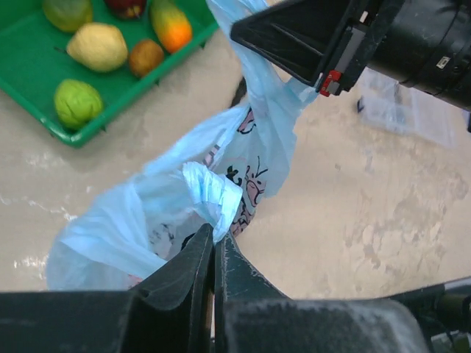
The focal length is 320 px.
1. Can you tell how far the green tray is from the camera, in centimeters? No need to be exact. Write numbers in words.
forty-nine centimetres
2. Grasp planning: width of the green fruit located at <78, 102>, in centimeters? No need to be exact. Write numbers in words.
six centimetres
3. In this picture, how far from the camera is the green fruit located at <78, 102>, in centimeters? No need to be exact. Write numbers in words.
forty-four centimetres
